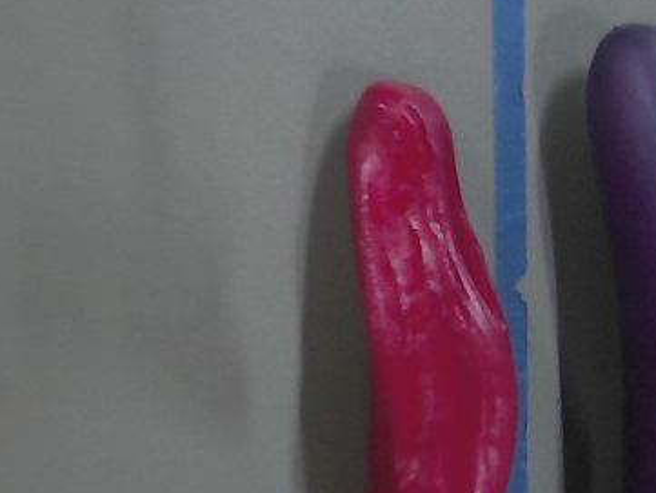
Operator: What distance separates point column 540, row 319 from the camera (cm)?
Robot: 25.1 centimetres
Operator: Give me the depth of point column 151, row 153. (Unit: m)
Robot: 0.224 metres
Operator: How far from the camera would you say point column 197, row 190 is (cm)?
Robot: 22.7 centimetres
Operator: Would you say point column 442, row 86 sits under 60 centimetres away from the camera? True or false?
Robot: true
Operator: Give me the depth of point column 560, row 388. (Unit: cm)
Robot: 25.2 centimetres
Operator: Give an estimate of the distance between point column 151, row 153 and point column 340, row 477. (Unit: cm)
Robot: 10.3 centimetres
